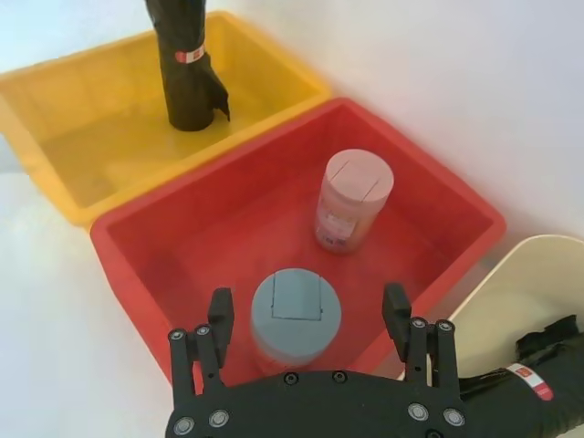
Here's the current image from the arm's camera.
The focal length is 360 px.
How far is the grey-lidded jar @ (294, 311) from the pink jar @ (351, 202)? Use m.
About 0.091 metres
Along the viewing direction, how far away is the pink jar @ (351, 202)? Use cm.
About 24.7 centimetres
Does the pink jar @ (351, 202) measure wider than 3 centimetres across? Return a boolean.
True
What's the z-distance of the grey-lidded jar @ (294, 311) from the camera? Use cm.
About 19.4 centimetres
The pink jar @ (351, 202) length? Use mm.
About 87 millimetres
